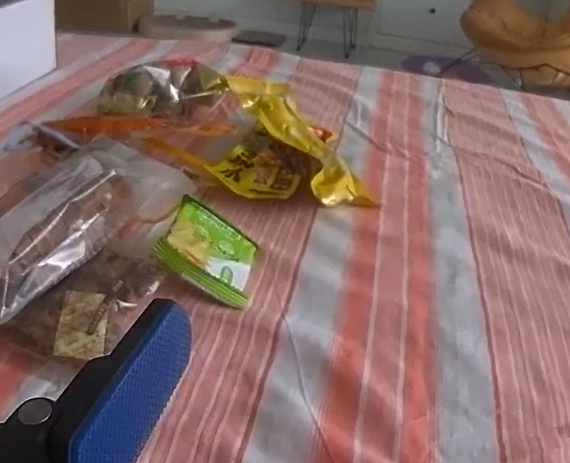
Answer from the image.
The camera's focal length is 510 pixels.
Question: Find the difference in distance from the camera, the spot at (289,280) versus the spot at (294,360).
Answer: 5.0cm

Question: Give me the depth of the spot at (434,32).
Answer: 259.5cm

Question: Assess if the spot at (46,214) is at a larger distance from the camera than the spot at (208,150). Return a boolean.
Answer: false

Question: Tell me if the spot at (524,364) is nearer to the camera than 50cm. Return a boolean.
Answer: true

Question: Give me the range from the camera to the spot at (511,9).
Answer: 192.6cm

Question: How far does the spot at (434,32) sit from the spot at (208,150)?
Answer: 256.2cm

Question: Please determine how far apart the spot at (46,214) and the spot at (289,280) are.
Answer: 13.8cm

